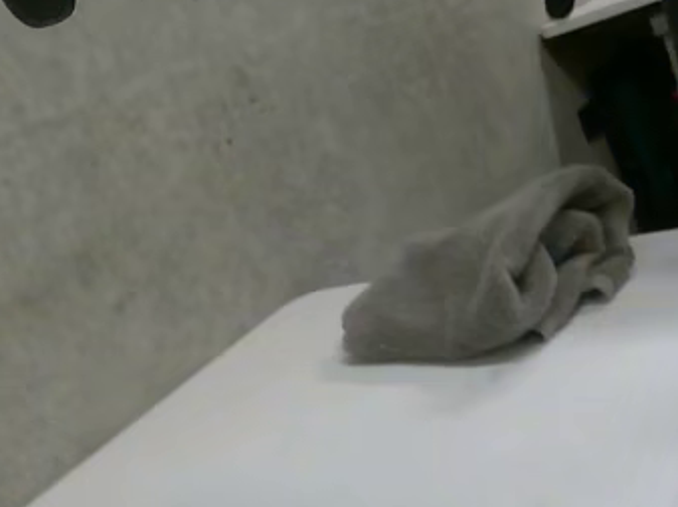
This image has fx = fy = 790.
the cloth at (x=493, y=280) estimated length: 266mm
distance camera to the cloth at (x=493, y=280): 554mm
